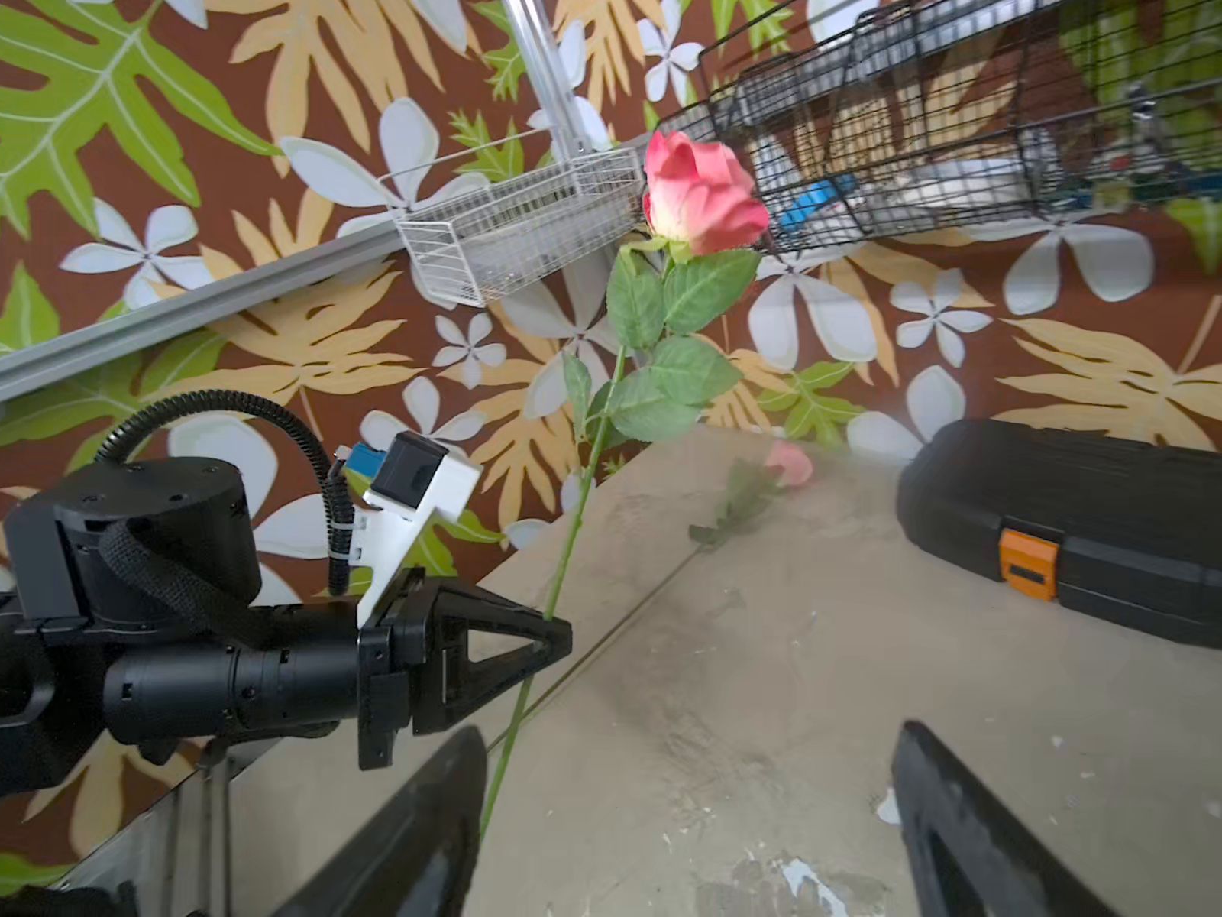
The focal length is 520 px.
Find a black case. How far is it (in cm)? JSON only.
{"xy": [1175, 526], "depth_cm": 34.7}
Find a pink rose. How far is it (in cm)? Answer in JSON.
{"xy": [701, 208], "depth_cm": 25.2}
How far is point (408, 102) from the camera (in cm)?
61.6
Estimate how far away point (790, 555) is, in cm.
54.5
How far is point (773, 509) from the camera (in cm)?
61.4
